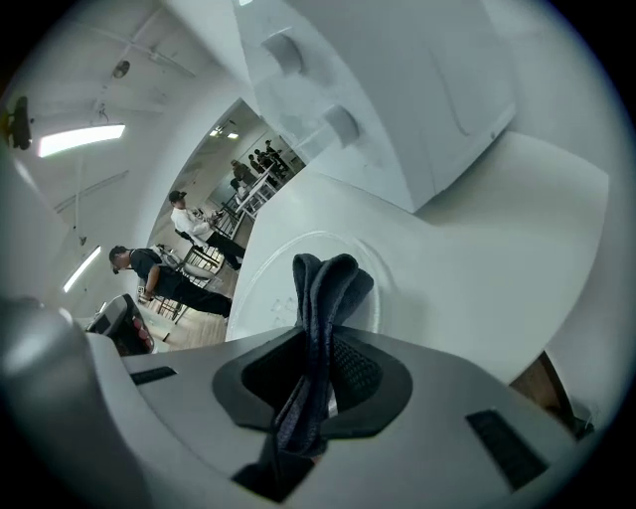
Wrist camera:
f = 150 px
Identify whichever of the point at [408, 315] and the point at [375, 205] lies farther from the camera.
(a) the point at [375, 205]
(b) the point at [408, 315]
a
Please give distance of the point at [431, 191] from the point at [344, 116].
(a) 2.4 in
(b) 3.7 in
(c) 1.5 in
b
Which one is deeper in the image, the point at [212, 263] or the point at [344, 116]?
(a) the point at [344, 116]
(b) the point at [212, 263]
b
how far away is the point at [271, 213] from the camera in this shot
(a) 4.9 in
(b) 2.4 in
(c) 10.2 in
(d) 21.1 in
d
